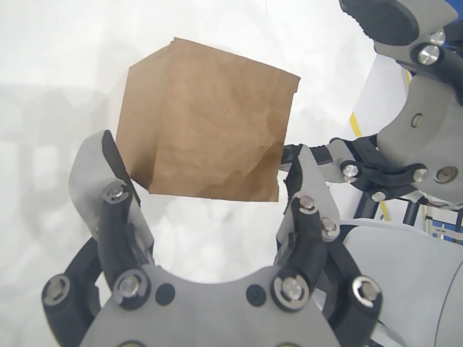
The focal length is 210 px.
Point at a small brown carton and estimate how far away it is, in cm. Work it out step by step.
Position in the image: (207, 128)
Edges: (191, 196), (218, 49)
Size in the image = √((218 - 191)² + (196 - 49)²) = 149 px
Physical size ≈ 7.9 cm
Depth = focal length · physical size / size in the image = 210 · 7.9 / 149 = 11.1 cm
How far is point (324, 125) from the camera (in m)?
0.380
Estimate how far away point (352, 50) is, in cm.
42.3
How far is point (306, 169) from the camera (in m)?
0.105
